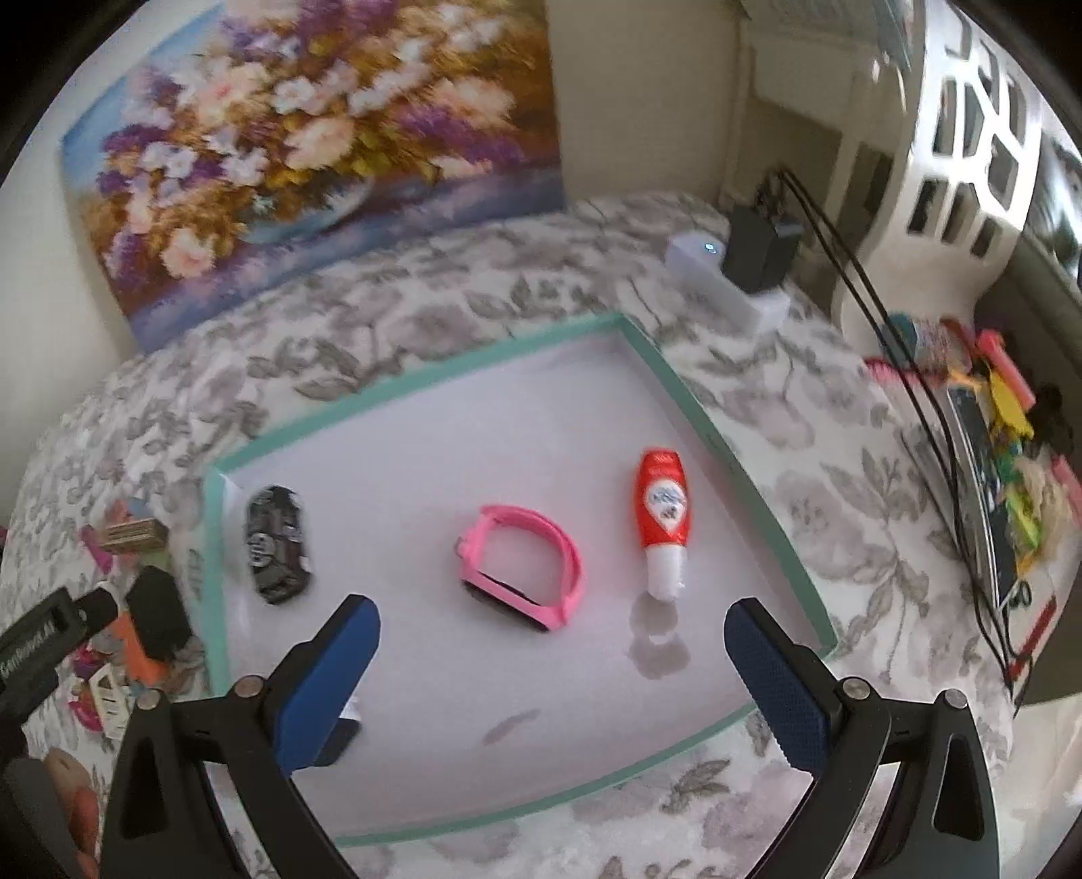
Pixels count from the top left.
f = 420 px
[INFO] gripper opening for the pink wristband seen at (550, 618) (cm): 6
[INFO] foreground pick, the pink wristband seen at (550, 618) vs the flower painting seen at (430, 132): pink wristband
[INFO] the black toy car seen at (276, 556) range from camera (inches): 7
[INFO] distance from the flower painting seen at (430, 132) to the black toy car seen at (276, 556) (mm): 401
